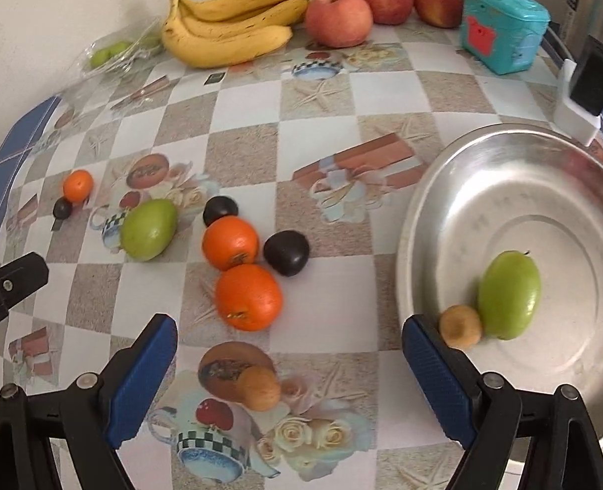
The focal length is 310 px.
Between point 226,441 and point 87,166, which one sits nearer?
point 226,441

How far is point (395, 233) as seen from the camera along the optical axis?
0.197 m

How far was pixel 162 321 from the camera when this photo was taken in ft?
0.332

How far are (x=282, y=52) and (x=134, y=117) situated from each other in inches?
7.52

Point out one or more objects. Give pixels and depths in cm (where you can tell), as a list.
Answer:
- steel bowl [554,224]
- printed tablecloth [389,101]: 23.9 cm
- small brown fruit [461,325]: 14.7 cm
- green fruit [509,296]: 13.5 cm

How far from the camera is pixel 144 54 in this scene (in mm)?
315

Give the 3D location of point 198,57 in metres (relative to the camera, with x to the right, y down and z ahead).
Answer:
(-0.117, -0.217, 0.290)

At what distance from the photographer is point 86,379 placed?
0.065 meters

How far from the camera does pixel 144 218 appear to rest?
19.9 cm

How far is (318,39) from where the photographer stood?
0.275m

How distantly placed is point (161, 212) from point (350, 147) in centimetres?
15.3

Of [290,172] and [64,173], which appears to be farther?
[64,173]

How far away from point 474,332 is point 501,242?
0.245 ft

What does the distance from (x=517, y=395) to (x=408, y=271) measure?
9.7 cm

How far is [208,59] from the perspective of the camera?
0.953ft

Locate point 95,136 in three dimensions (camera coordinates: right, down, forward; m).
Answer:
(-0.261, -0.137, 0.305)

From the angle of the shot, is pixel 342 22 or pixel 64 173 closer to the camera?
pixel 342 22

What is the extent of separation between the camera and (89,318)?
212 mm
